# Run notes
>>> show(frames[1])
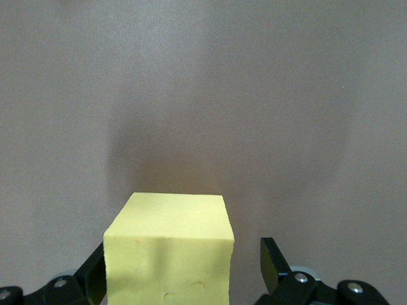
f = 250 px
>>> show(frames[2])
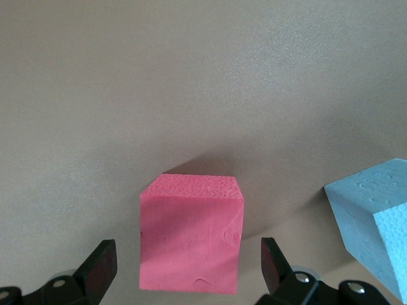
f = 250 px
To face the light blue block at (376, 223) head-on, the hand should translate 10.9 cm to the right and 2.2 cm up.
